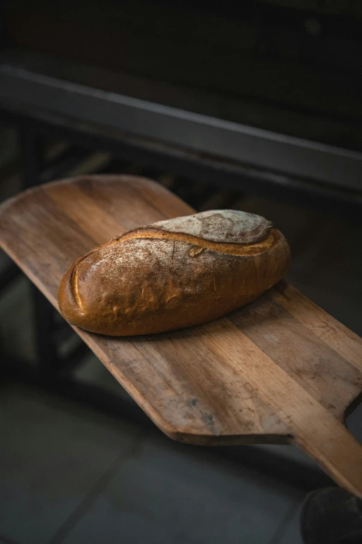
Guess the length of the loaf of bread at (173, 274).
around 28.0 cm
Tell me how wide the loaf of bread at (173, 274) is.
around 12.6 cm
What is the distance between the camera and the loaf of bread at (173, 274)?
around 100.3 cm
